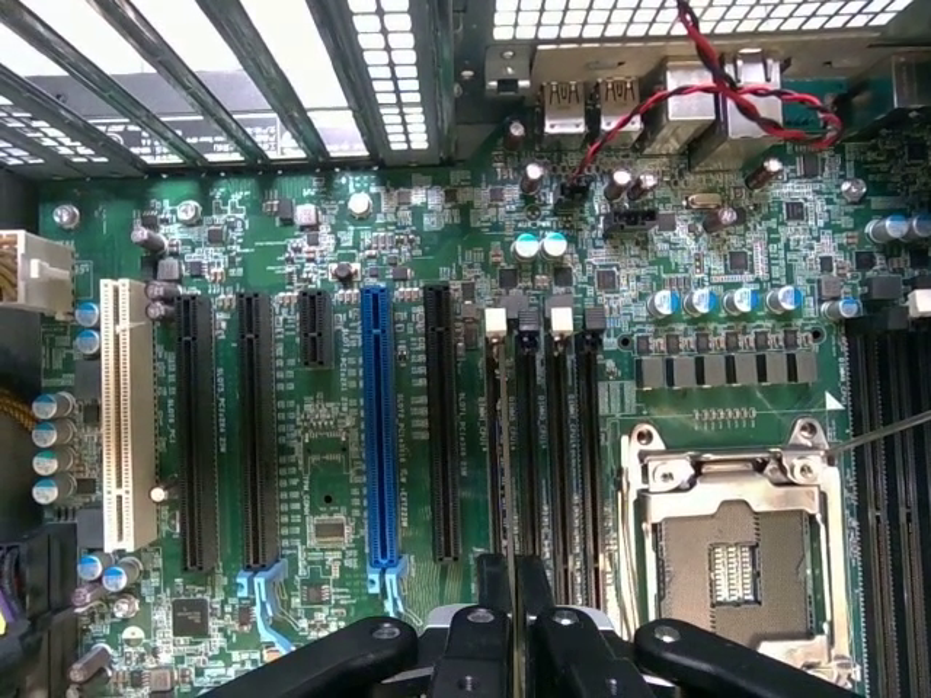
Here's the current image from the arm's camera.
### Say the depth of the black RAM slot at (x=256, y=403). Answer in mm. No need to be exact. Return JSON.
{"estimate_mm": 185}

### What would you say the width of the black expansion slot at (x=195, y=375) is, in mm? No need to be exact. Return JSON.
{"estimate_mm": 12}

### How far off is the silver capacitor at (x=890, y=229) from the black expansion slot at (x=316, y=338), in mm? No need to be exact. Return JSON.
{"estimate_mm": 194}

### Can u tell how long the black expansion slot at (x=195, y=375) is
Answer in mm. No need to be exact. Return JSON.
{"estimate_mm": 89}

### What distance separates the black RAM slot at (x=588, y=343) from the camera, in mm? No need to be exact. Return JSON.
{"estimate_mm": 182}

